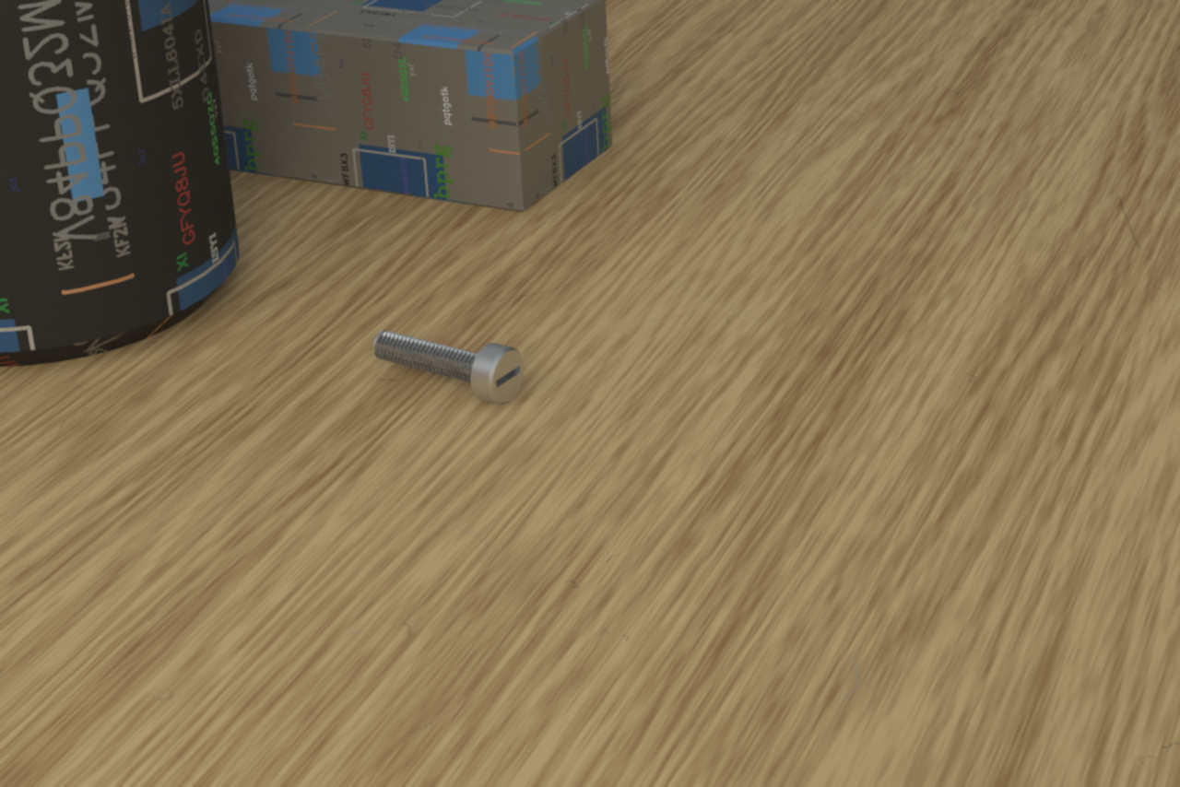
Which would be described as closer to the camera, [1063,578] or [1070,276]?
[1063,578]

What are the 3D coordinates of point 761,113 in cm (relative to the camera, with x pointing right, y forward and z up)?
(4.4, 58.6, 7.1)

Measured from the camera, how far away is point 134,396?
454 millimetres

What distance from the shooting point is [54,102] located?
17.42 inches

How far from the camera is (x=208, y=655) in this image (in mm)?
367

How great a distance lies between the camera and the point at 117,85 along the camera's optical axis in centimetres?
44.9

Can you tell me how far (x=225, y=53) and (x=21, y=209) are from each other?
0.115 m

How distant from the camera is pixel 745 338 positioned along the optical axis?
465 millimetres

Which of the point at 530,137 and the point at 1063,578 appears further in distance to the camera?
the point at 530,137

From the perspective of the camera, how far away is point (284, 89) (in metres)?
0.548

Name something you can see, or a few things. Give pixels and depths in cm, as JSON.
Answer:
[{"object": "bolt", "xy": [481, 370], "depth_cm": 43.7}]

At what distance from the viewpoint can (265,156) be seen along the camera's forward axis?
559 millimetres

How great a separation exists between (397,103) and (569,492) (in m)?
0.156

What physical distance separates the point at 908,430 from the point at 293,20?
0.653 feet

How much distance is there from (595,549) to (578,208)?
157 mm

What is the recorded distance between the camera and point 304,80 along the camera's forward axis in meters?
0.544

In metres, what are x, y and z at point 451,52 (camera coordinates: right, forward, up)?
(-0.031, 0.522, 0.077)

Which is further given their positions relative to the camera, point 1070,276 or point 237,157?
point 237,157
